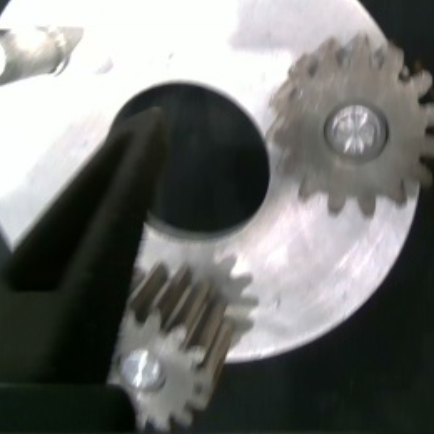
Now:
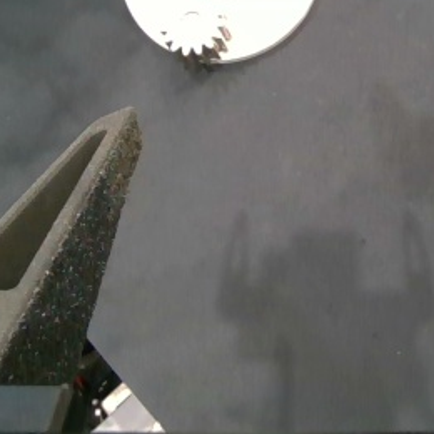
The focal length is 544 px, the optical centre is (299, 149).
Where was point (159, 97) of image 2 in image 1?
hidden
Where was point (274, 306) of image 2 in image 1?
out of view
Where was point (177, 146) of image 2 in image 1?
out of view
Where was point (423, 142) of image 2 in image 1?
out of view
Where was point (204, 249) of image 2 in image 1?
out of view
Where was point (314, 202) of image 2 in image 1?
out of view
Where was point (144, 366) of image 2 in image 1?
out of view
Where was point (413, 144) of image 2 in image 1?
out of view
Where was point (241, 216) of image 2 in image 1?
out of view
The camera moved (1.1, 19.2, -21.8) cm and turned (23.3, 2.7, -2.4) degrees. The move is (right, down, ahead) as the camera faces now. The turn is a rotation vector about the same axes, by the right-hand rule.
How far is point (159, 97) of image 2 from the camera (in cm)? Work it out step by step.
Match in image 1: hidden, so can't triangulate
Estimated depth ≈ 36.2 cm
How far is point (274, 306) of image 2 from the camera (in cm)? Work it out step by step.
Match in image 1: out of view, so can't triangulate
Estimated depth ≈ 33.8 cm
